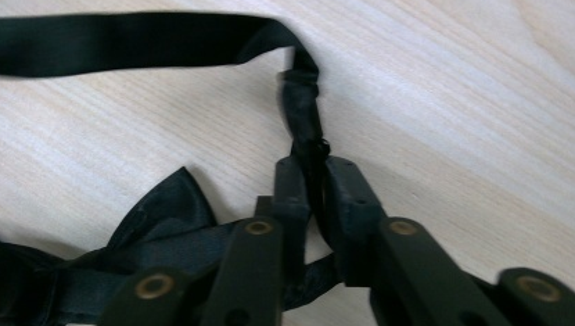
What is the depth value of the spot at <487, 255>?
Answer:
About 110 millimetres from the camera.
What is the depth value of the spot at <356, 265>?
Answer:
About 76 millimetres from the camera.
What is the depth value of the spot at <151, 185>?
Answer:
About 109 millimetres from the camera.
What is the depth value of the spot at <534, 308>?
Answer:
About 51 millimetres from the camera.
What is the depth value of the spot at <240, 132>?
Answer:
About 114 millimetres from the camera.
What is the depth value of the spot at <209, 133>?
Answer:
About 114 millimetres from the camera.
